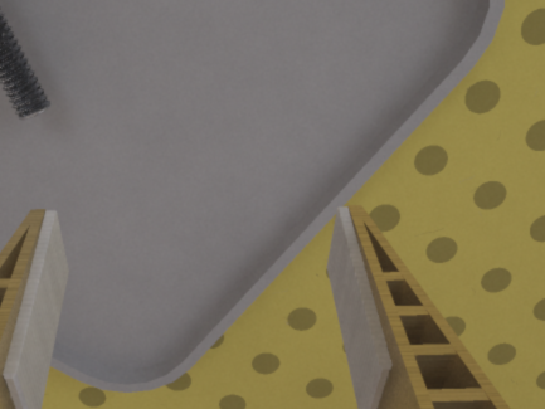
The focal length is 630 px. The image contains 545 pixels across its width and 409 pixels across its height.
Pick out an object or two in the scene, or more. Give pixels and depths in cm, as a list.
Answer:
- tray (142, 56): 20.9 cm

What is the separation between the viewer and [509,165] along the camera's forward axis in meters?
0.242

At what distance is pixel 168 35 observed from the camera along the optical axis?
20.7cm

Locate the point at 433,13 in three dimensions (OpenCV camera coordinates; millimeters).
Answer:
(53, -63, 210)

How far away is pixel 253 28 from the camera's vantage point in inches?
8.18

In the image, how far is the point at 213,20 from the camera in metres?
0.206

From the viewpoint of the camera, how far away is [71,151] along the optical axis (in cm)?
22.4

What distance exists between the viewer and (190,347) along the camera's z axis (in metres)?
0.264

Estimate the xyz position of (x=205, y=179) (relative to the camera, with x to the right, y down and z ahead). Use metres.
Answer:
(-0.025, -0.009, 0.233)

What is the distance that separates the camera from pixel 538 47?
22.1 cm

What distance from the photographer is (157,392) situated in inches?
11.28

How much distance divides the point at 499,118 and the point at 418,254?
6.2 centimetres
